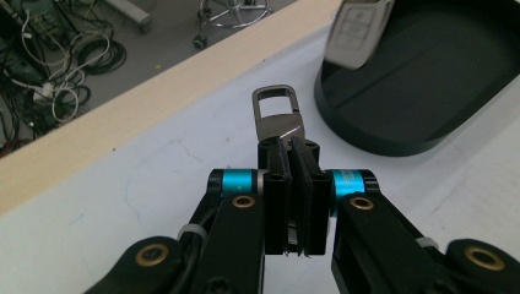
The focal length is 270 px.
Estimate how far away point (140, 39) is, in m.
1.322
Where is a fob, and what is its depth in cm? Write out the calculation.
Location: (363, 15)
Edges: (335, 21), (379, 38)
Span in pixels = sqrt((379 - 335)^2 + (38 - 21)^2) = 47 px
Actual span: about 4.3 cm
Depth = focal length * actual span / span in pixels = 270 * 4.3 / 47 = 24.7 cm
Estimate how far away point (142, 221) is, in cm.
23.7
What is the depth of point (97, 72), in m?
1.214
